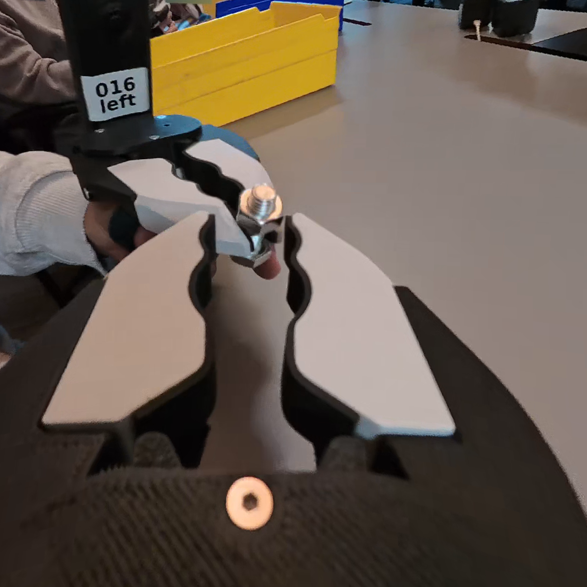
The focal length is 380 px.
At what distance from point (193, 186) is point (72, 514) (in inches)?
5.36

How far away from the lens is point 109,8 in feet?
0.547

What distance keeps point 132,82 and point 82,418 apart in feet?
0.702

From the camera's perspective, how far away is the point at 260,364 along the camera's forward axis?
238 millimetres

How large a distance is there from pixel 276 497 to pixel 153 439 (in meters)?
0.021

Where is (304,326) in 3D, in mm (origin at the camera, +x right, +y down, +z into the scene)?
(1, 6, 85)

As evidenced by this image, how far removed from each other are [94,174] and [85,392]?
0.144m

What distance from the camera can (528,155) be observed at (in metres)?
0.354

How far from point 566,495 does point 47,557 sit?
7.1 centimetres

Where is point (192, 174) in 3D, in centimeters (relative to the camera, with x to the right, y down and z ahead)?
(-5.6, -6.5, 19.3)

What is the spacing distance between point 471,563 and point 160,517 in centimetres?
3.8

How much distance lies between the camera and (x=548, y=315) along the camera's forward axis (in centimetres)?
24.0

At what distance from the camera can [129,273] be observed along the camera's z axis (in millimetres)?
93

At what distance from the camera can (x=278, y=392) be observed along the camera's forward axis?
22.5 centimetres

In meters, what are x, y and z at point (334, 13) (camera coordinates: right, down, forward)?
(0.055, -0.390, 0.487)

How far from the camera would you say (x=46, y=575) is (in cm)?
4.6

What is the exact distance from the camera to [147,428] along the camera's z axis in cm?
6.7

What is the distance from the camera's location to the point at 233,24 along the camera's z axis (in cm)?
59.0
